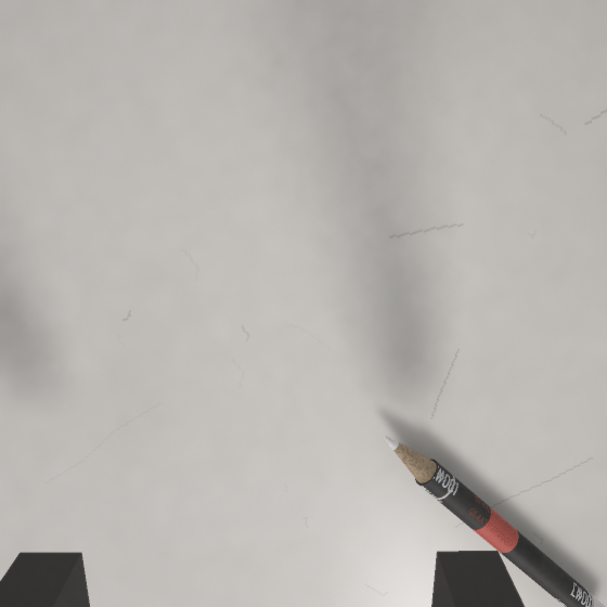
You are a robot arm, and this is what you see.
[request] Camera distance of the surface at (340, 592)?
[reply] 15.5 cm
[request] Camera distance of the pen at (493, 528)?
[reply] 13.8 cm
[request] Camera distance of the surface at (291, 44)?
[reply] 10.7 cm
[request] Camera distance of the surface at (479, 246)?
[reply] 12.1 cm
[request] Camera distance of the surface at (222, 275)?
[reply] 12.3 cm
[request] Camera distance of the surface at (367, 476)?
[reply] 14.1 cm
